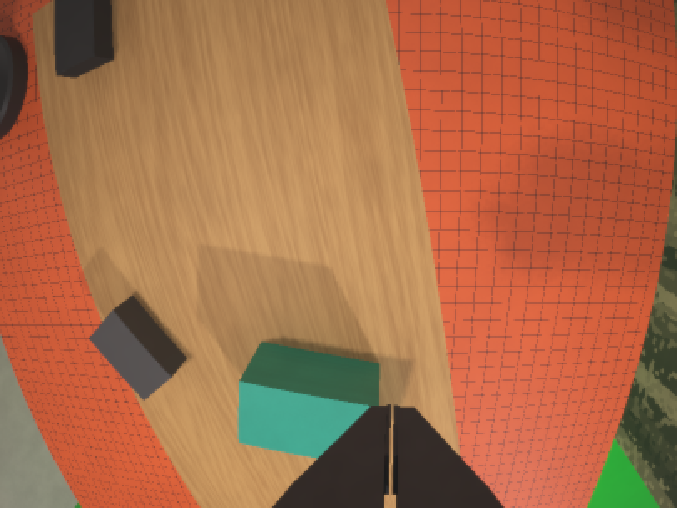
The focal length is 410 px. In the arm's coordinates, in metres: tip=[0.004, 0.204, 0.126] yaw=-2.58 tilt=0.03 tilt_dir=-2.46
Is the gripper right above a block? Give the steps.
Block: pixel (303, 398)
Spot straight below the gripper: (387, 281)
Gap right in the image ~ -0.048 m
Gap up in the image ~ -0.054 m
Image right, in the arm's axes = (cos(yaw), sin(yaw)) = (cos(-2.58), sin(-2.58)) = (-0.846, -0.533)
Image up, in the arm's axes = (-sin(yaw), cos(yaw)) = (0.533, -0.846)
Move = gap right * image right + gap up * image up = -0.048 * (-0.846, -0.533) + (-0.054) * (0.533, -0.846) = (0.012, 0.071) m
Goal = tip + move = (0.004, 0.204) + (0.012, 0.071) = (0.016, 0.275) m
Distance to move = sqrt(0.012**2 + 0.071**2) = 0.072 m
Lined up (within 0.02 m)? 0.072 >= 0.02, so no
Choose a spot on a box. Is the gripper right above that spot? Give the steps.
Box: pixel (82, 22)
Spot straight below the gripper: (387, 281)
Gap right in the image ~ -0.196 m
Gap up in the image ~ 0.186 m
Image right, in the arm's axes = (cos(yaw), sin(yaw)) = (cos(-2.58), sin(-2.58)) = (-0.846, -0.533)
Image up, in the arm's axes = (-sin(yaw), cos(yaw)) = (0.533, -0.846)
Move = gap right * image right + gap up * image up = -0.196 * (-0.846, -0.533) + 0.186 * (0.533, -0.846) = (0.265, -0.053) m
Goal = tip + move = (0.004, 0.204) + (0.265, -0.053) = (0.269, 0.151) m
Distance to move = sqrt(0.265**2 + (-0.053)**2) = 0.270 m
Lined up (within 0.02 m)? 0.270 >= 0.02, so no
